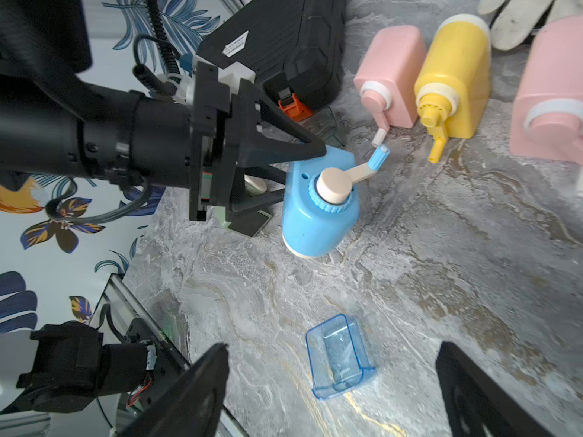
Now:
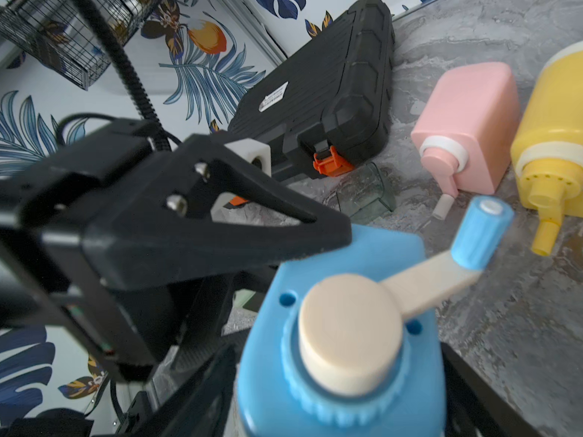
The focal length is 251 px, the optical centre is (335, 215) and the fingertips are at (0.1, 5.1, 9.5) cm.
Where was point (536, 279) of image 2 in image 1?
[432, 180]
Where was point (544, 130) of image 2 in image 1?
[429, 75]
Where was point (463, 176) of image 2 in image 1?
[391, 114]
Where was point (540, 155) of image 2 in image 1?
[427, 91]
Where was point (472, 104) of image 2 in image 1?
[393, 57]
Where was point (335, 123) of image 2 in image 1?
[295, 72]
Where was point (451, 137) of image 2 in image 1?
[380, 82]
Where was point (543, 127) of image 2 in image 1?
[428, 73]
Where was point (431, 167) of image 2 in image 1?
[368, 105]
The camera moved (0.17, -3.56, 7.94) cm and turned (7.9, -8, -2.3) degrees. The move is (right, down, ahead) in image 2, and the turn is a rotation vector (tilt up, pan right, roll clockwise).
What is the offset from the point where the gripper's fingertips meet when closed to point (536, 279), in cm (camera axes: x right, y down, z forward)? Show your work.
Same point in image 1: (432, 180)
Lens distortion: small
With the camera's turn undone = (432, 180) rotated by (-7.9, 8, 2.3) degrees = (475, 219)
Parallax in x = 475 - 536 = -61 px
Pixels from centre = 475 - 335 = 140 px
Depth = (focal length * move right - pixels from centre * move ahead) / parallax = (251 * 0.17 - 140 * 7.94) / (-61) = (42.67 - 1111.6) / (-61) = -1068.93 / (-61) = 17.5 cm
Right of the camera ~ 14.1 cm
Down from the camera ~ 4.2 cm
From the fingertips = (right, down, depth) - fingertips = (14.1, 4.2, 17.5) - (0.1, 5.1, 9.5) = (14.0, -0.9, 8.0) cm
Is that point where the fingertips would close? no
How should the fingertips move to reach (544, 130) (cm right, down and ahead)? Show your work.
Same point in image 1: (429, 75)
Lens distortion: small
With the camera's turn undone = (429, 75) rotated by (-7.9, 8, 2.3) degrees = (469, 115)
Parallax in x = 469 - 544 = -75 px
Pixels from centre = 469 - 335 = 134 px
Depth = (focal length * move right - pixels from centre * move ahead) / parallax = (251 * 0.17 - 134 * 7.94) / (-75) = (42.67 - 1063.96) / (-75) = -1021.29 / (-75) = 13.6 cm
Right of the camera ~ 11.4 cm
Down from the camera ~ -4.3 cm
From the fingertips = (right, down, depth) - fingertips = (11.4, -4.3, 13.6) - (0.1, 5.1, 9.5) = (11.3, -9.4, 4.1) cm
Is that point where the fingertips would close? no
